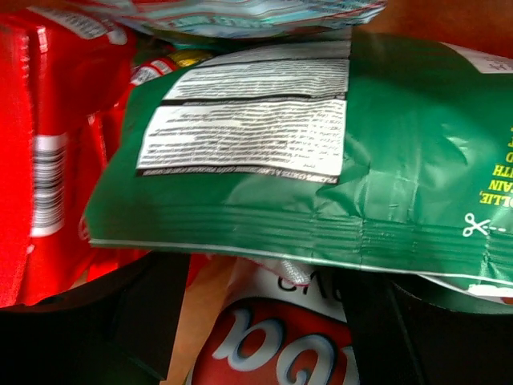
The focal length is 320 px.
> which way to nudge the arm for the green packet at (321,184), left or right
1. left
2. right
2. right
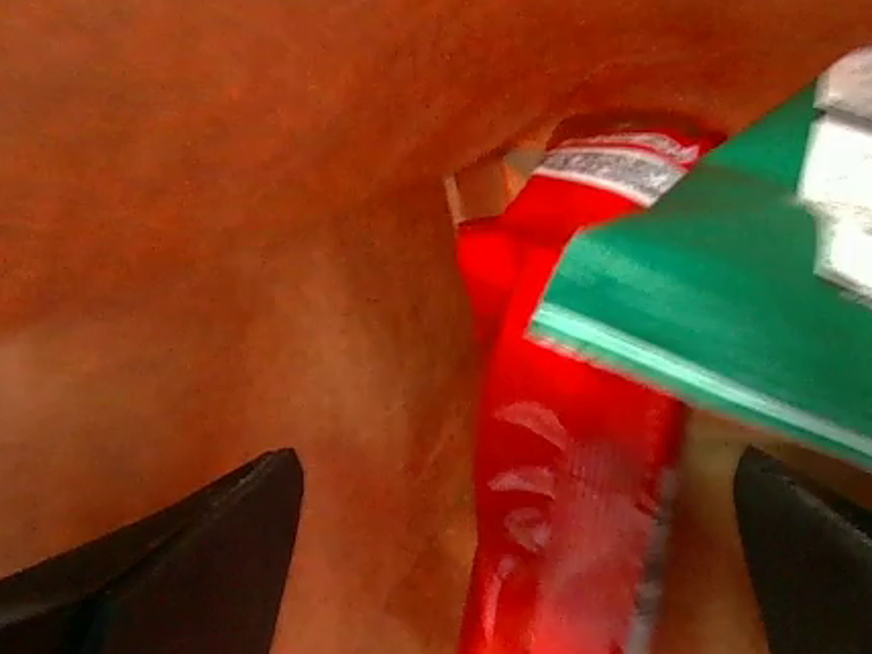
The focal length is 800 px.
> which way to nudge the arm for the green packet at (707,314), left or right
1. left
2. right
2. right
